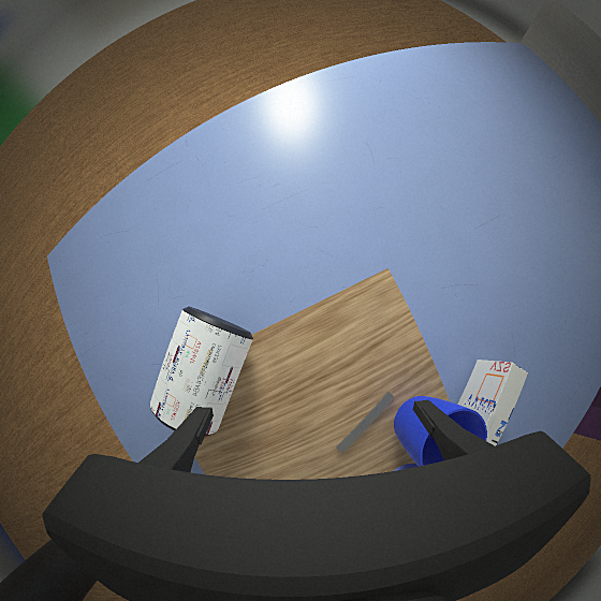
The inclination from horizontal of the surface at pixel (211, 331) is 15°.
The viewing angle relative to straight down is 8°.
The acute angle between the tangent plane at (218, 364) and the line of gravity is 51°.
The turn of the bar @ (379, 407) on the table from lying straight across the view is 48°.
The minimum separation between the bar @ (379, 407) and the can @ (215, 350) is 126 millimeters.
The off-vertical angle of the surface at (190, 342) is 82°.
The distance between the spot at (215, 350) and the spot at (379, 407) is 181 millimeters.
